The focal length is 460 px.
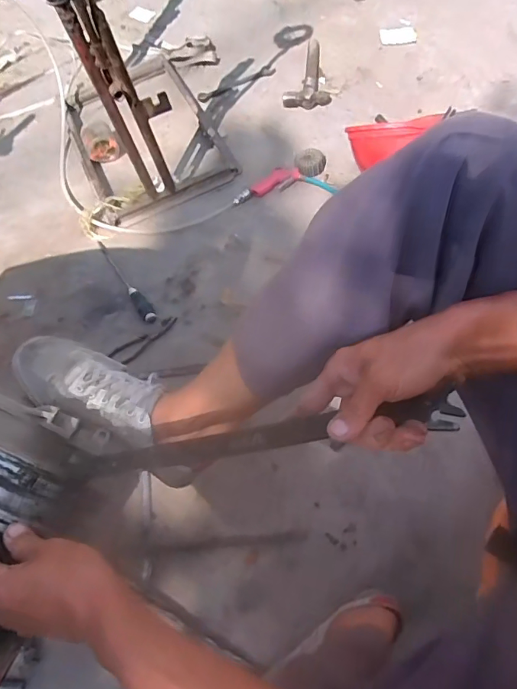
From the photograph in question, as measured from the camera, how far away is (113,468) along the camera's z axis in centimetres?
44.8

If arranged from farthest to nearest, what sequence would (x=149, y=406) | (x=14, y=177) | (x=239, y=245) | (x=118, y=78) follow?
(x=14, y=177) → (x=239, y=245) → (x=118, y=78) → (x=149, y=406)

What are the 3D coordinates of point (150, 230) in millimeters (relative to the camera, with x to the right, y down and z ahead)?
(-256, -270, 1082)

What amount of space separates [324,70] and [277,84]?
0.441 ft

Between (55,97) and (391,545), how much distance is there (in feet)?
4.556

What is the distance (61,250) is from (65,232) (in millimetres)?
53

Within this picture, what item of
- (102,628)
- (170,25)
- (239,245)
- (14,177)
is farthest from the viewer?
(170,25)

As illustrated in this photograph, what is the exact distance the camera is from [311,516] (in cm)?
78.1

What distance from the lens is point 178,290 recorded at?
1005 millimetres

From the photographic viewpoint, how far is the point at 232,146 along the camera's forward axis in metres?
1.154

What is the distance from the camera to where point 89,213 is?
1.096 m

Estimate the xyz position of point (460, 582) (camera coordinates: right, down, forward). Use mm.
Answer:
(300, 354, 677)

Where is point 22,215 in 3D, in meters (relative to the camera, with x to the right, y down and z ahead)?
(-0.595, -0.325, 1.149)

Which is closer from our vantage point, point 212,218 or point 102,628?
point 102,628

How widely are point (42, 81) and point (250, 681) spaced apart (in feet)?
5.127

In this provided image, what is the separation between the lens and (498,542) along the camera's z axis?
1.553 ft

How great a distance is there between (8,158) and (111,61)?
0.589m

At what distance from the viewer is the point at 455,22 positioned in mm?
1245

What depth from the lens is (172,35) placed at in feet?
4.405

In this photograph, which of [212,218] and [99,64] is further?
[212,218]

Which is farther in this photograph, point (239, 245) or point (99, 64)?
point (239, 245)

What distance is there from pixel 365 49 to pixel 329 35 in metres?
0.114

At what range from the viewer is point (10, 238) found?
3.683ft
